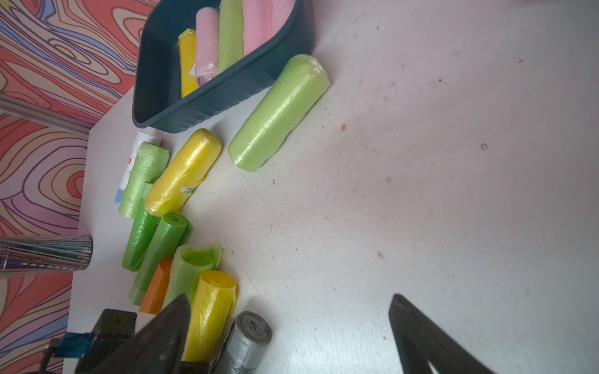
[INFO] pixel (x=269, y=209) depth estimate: 11.2 inches
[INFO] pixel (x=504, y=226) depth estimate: 6.5 inches
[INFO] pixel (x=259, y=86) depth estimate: 12.4 inches
